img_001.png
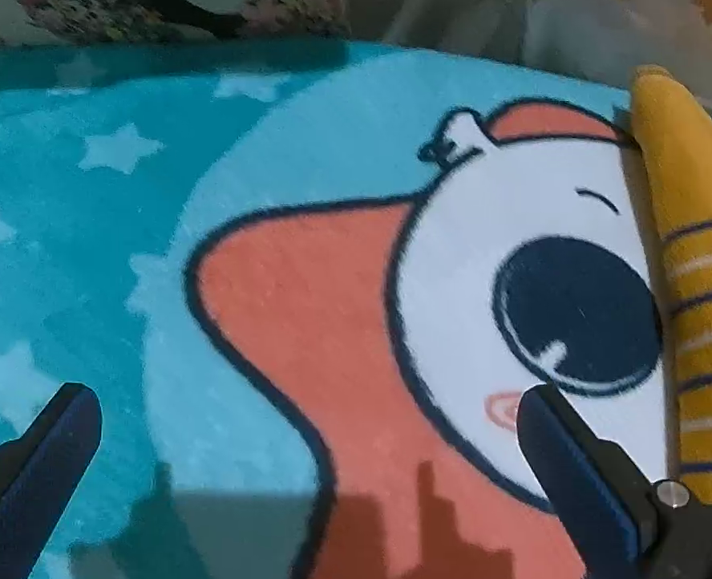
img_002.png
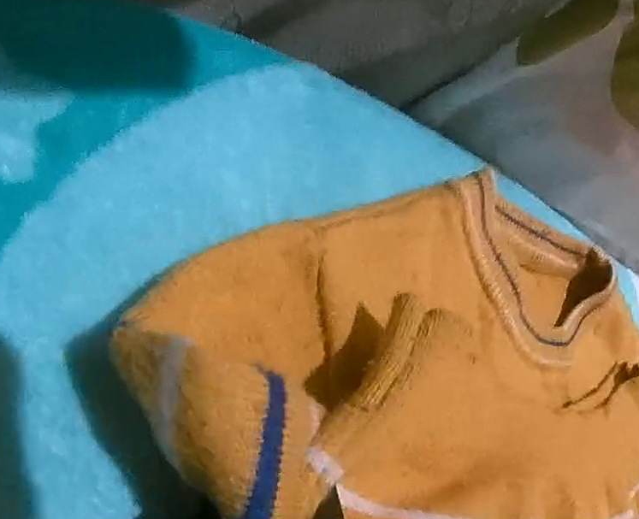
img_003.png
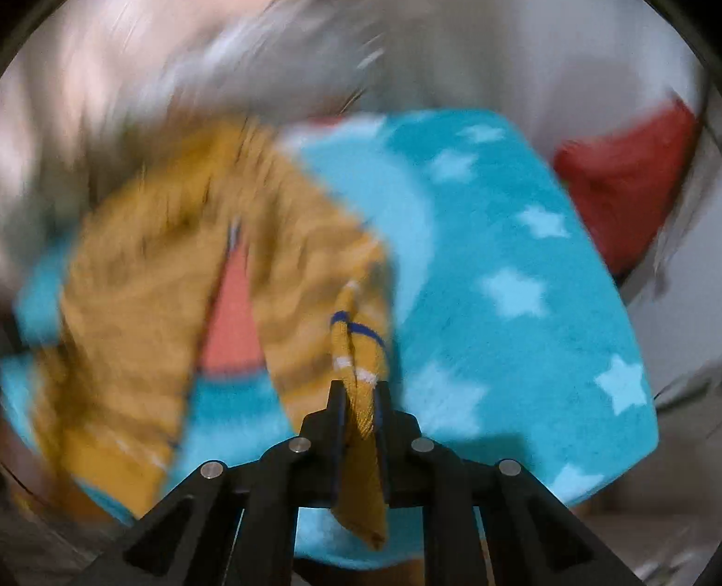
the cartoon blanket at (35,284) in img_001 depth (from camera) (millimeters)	235
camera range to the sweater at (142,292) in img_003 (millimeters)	254
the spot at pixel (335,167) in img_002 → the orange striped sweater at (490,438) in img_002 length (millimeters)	110
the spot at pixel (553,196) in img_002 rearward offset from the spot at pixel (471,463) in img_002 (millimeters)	166
